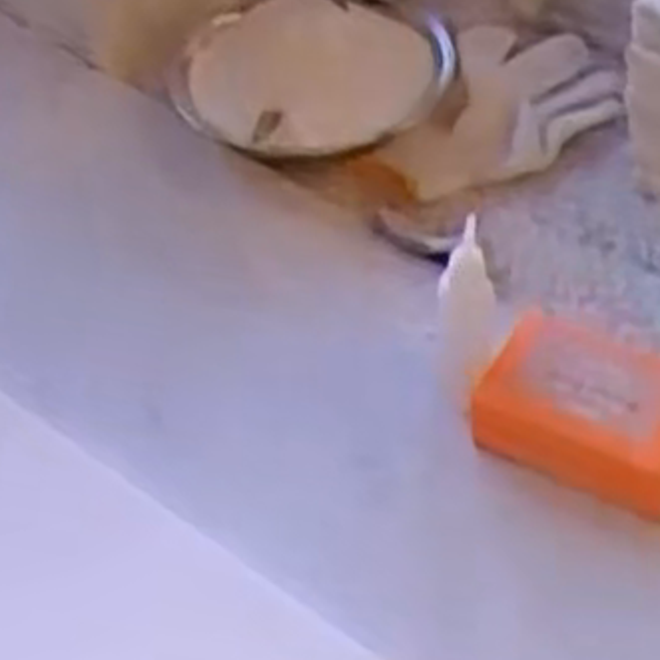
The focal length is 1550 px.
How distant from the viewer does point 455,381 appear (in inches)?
27.65

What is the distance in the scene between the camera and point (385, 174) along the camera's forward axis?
0.828 meters

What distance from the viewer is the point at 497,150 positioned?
2.738 ft

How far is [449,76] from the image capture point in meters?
0.843

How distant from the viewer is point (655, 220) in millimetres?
815

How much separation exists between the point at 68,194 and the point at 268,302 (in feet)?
0.476

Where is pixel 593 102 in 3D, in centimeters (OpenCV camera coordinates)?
(14.8, -12.8, 86.4)

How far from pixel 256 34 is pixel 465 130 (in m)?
0.134

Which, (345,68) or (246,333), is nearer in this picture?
(246,333)

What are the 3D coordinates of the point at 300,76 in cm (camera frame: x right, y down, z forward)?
(-1.6, -13.9, 84.4)

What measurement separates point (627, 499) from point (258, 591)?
6.29 inches

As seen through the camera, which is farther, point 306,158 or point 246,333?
point 306,158

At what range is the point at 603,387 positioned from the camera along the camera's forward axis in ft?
2.194

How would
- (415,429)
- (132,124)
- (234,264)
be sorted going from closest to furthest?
1. (415,429)
2. (234,264)
3. (132,124)

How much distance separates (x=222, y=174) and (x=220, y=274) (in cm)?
7.5

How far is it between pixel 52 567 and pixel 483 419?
19.4 cm

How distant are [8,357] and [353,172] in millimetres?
210

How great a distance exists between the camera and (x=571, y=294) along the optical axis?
77.2 centimetres

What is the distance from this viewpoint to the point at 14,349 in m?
0.747

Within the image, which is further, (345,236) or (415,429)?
(345,236)

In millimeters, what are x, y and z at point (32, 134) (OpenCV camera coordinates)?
(-167, -110, 870)

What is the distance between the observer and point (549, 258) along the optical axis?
0.792 m

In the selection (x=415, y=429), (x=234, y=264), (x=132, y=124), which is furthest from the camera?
(x=132, y=124)
